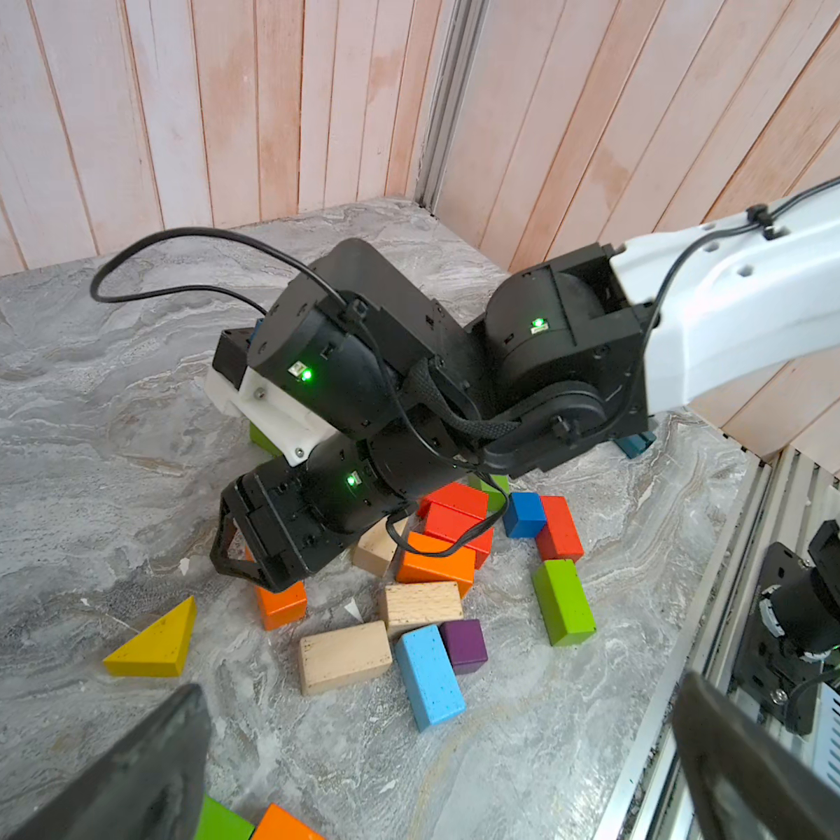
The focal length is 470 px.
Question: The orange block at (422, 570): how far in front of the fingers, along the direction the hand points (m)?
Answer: 0.220 m

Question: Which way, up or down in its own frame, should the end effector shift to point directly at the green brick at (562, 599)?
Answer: Down

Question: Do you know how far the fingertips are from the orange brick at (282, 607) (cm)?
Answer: 26.3 cm

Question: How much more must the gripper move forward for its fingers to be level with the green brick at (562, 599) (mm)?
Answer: 223 mm

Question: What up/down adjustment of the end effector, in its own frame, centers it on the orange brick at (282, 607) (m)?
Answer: Down 0.162 m

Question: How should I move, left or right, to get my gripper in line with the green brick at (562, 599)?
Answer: Right

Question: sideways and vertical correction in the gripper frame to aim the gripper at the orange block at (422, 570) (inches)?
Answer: Left 0.6 in, down 6.7 in

